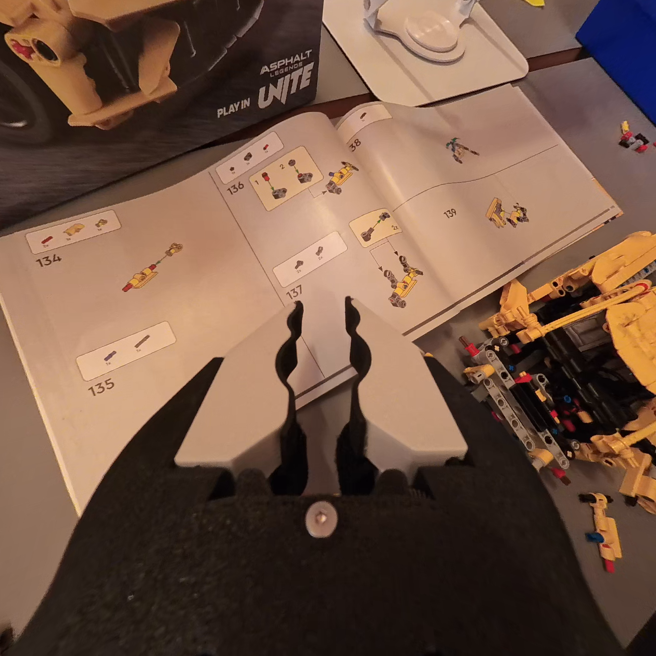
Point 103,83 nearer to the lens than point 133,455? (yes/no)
no
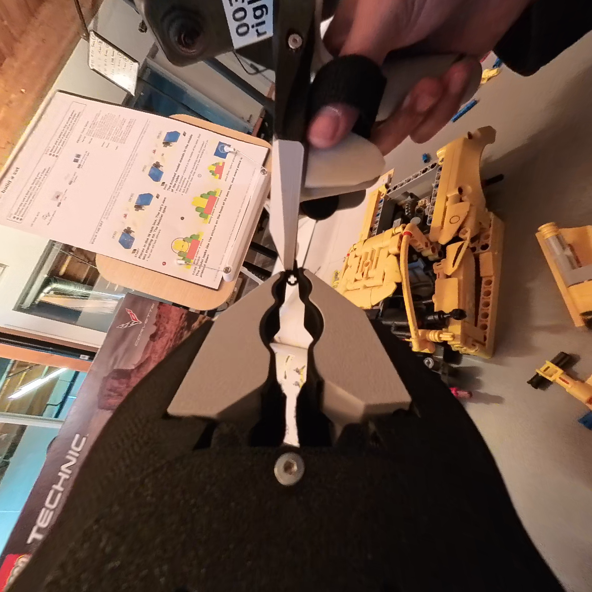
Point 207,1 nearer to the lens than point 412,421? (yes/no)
no
